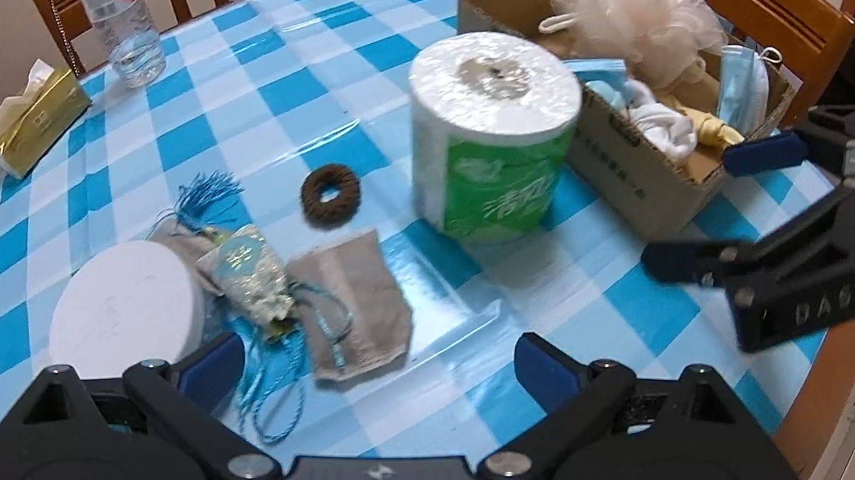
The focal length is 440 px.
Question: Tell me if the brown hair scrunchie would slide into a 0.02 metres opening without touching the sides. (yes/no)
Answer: No

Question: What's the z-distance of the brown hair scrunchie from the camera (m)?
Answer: About 0.298 metres

